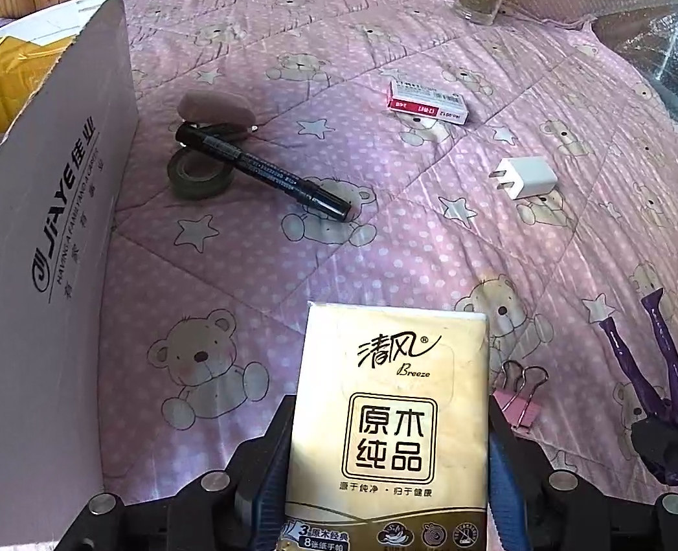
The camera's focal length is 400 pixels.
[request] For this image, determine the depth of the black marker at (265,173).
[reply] The depth is 25.0 centimeters.
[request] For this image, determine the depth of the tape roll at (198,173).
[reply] The depth is 25.6 centimeters.
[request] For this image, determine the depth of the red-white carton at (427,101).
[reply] The depth is 31.2 centimeters.
